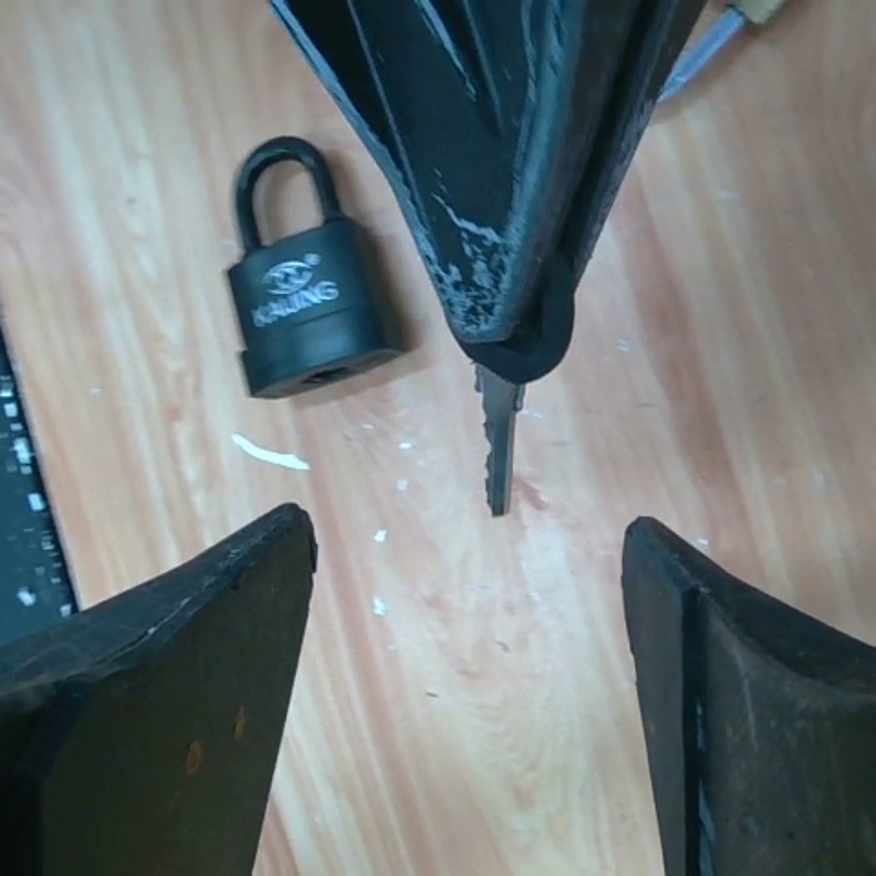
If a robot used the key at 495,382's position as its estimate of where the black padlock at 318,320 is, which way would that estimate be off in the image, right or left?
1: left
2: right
2
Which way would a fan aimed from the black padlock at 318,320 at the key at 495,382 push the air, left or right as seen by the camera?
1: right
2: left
1
